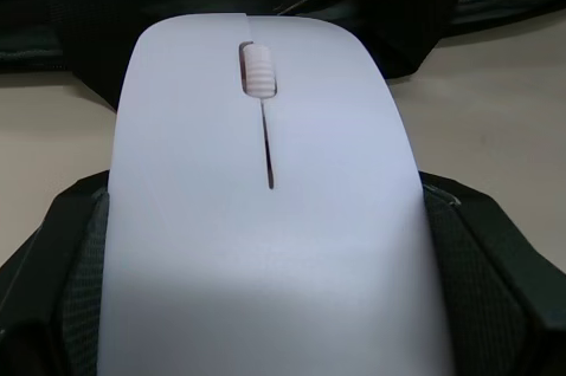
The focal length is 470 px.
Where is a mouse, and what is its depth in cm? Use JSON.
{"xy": [270, 290], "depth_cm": 7.2}
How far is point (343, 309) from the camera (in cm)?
7.2
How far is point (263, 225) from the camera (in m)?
0.08
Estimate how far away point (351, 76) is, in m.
0.10
